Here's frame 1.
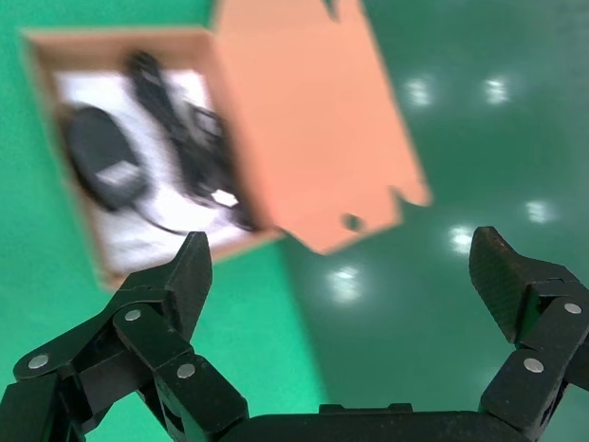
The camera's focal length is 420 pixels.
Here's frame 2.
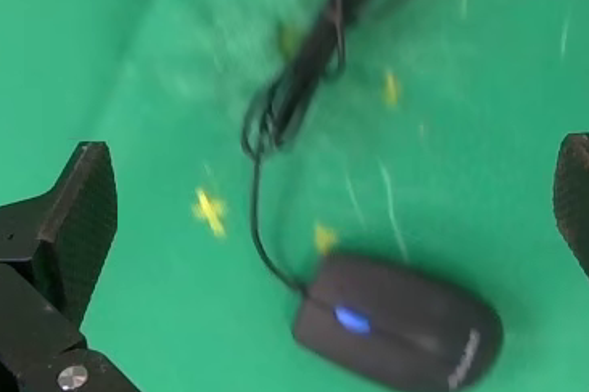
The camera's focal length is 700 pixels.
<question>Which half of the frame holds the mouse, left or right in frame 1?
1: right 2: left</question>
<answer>2</answer>
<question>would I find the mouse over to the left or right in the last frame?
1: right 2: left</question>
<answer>1</answer>
